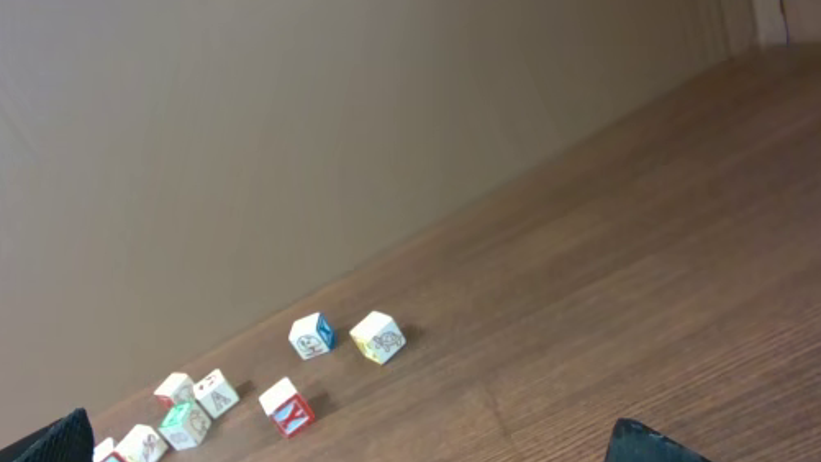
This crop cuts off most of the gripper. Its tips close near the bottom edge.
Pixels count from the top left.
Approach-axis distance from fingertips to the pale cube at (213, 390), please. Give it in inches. 13.2
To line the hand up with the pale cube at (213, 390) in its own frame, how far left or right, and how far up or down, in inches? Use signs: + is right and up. (-5.2, -10.4)
